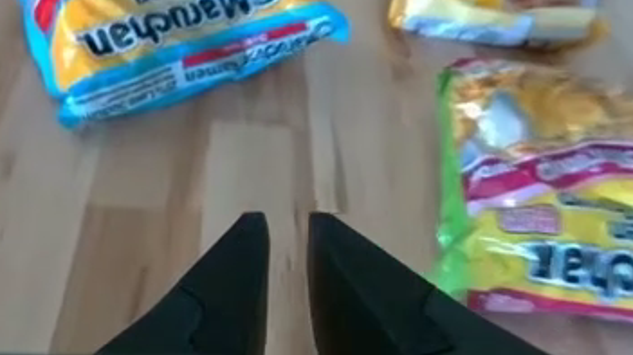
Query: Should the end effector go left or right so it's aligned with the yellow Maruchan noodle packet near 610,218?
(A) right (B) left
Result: A
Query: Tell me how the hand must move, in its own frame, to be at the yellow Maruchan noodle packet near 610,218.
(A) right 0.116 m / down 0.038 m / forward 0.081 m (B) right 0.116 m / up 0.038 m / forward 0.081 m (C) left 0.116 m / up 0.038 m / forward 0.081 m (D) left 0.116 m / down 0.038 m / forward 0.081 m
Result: A
